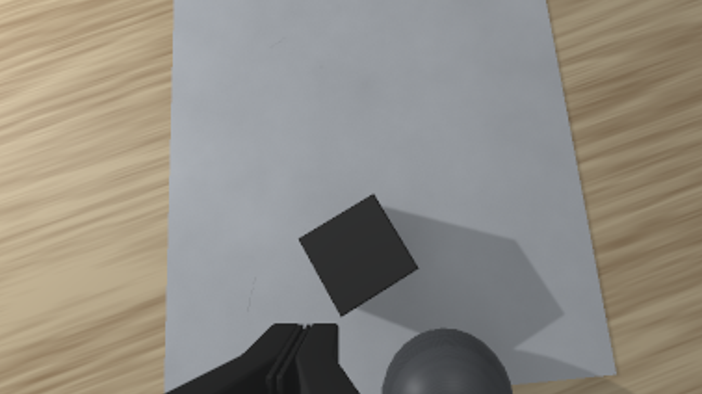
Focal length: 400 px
Input: Please tell me if, in the camera image, the end effector must shift up or down to be aimed at the point at (45, 86).
Output: up
Input: How far away from the viewer does the cube located at (357, 255) sit (centimeters)? A rough figure will do.
Output: 21
Input: How far does the point at (45, 86) sit to either side of the jaws (centimeters)? A rough figure will do.
Output: left by 23
